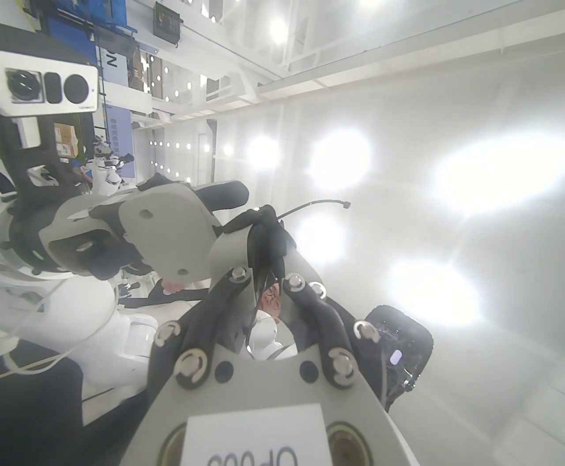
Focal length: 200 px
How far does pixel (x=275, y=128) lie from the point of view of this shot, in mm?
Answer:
Around 4889 millimetres
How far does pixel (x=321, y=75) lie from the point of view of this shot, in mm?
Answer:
Around 3850 millimetres
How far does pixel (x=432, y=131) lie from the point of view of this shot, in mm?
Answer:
Around 2948 millimetres
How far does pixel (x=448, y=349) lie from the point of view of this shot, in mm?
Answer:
Around 3090 millimetres
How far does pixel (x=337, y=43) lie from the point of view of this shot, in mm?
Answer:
Around 3656 millimetres
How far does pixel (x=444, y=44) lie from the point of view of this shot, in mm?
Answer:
Around 2646 millimetres
